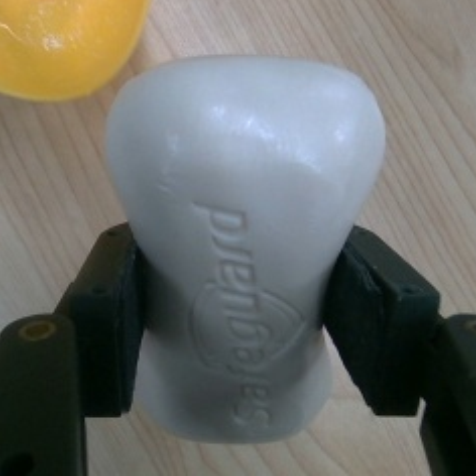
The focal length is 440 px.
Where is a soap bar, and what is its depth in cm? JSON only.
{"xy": [245, 134], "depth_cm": 7.3}
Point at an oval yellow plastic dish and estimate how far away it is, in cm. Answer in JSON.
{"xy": [29, 61], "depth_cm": 11.3}
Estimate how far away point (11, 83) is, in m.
0.107
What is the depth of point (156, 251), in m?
0.084
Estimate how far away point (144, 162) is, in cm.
7.7
